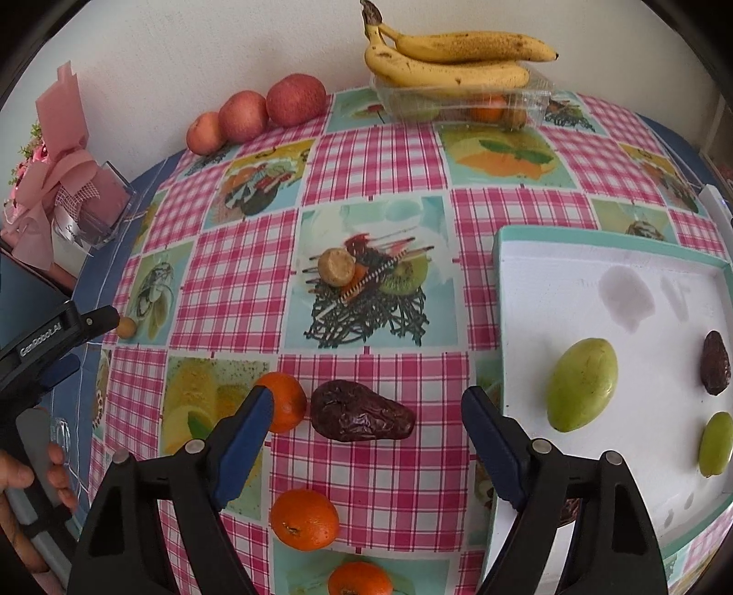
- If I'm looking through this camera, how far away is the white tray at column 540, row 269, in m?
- Approx. 0.160 m.
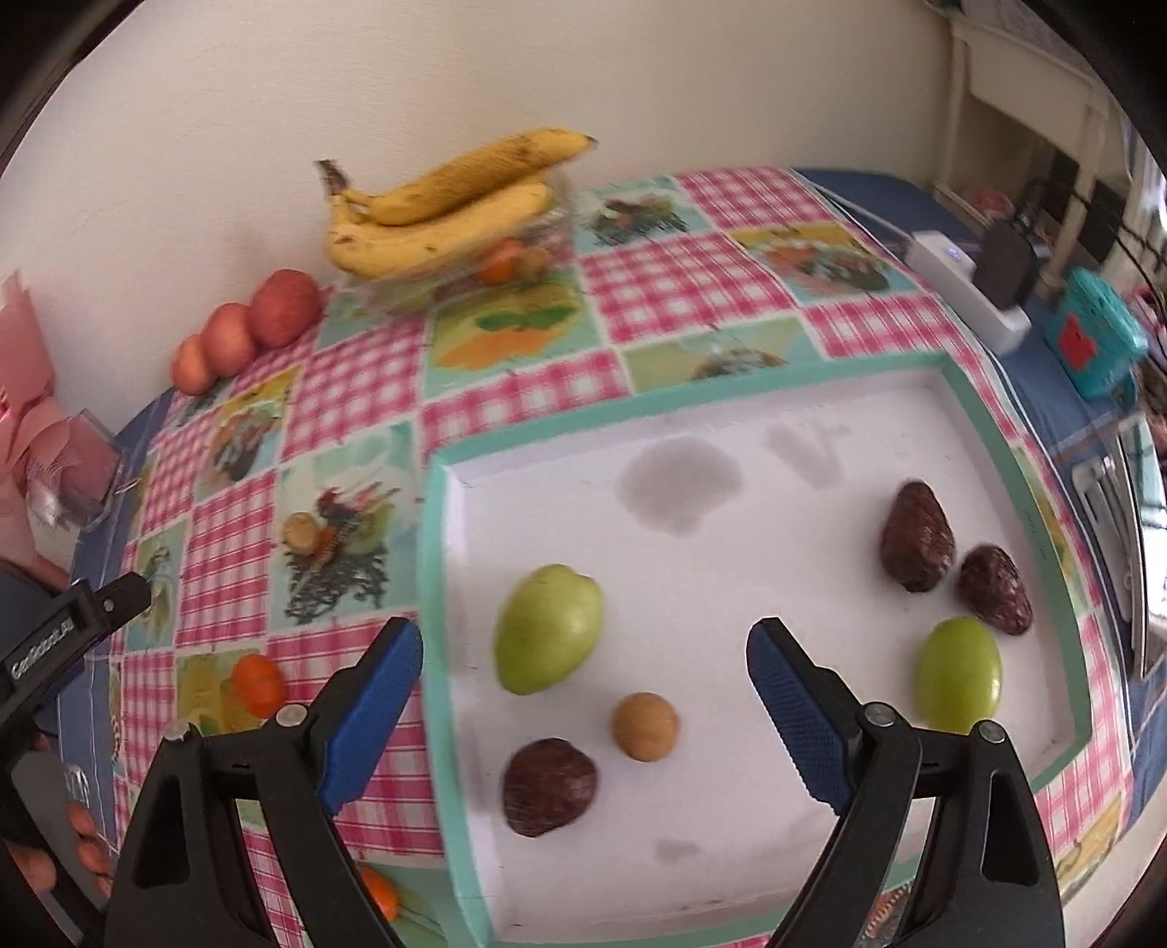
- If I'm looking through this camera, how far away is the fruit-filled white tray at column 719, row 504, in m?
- Approx. 0.199 m.
